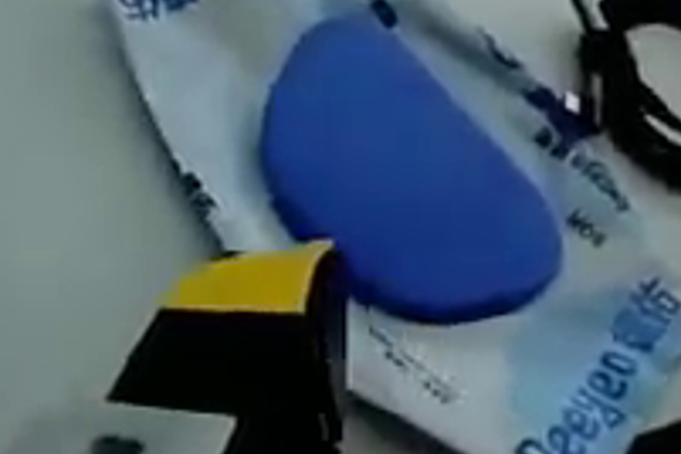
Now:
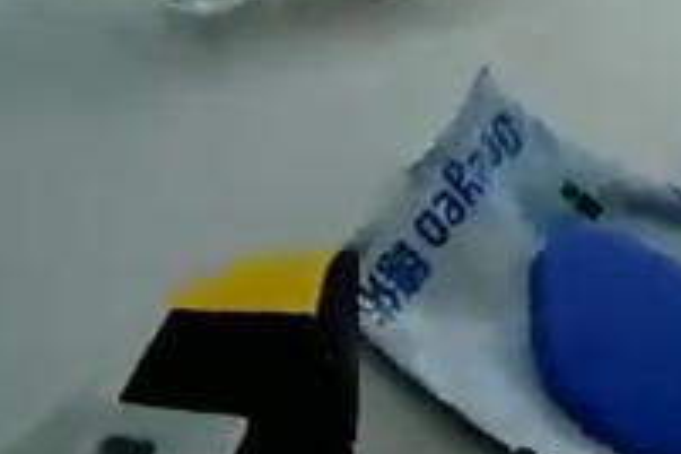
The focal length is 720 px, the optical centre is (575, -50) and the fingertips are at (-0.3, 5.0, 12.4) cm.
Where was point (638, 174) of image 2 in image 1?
[448, 4]
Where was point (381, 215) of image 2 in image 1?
out of view
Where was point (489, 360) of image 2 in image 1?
[216, 101]
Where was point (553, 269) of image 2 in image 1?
[319, 48]
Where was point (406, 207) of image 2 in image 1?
out of view
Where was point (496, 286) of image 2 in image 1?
[259, 41]
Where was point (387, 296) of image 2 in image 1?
[150, 0]
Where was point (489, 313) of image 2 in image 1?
[239, 61]
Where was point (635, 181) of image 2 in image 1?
[441, 7]
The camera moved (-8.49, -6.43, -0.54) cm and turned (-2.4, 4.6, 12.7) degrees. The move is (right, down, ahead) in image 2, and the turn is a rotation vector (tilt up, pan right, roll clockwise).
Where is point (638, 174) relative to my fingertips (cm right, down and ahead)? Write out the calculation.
In image 1: (448, 4)
Lens distortion: small
Corrected for the turn = (448, 4) rotated by (2.4, -4.6, -12.7) degrees = (400, 8)
Shift in x = 400 - 638 = -238 px
Pixels from centre = 400 - 575 = -175 px
Depth = (focal length * move right - pixels from centre * move ahead) / shift = (720 * (-8.49) - (-175) * (-0.54)) / (-238) = (-6112.8 - 94.5) / (-238) = -6207.3 / (-238) = 26.1 cm
Right of the camera ~ 2.4 cm
Down from the camera ~ 8.4 cm
Offset = (right, down, depth) - fingertips = (2.4, 8.4, 26.1) - (-0.3, 5.0, 12.4) = (2.7, 3.4, 13.7) cm
Would closing now pinch that exact spot? no
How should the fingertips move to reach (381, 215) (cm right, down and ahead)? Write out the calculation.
In image 1: out of view, so can't triangulate
Depth by eye ~ 20.3 cm
Right of the camera ~ -5.9 cm
Down from the camera ~ 8.1 cm
Offset = (right, down, depth) - fingertips = (-5.9, 8.1, 20.3) - (-0.3, 5.0, 12.4) = (-5.6, 3.1, 7.9) cm
Would closing now pinch that exact spot? no
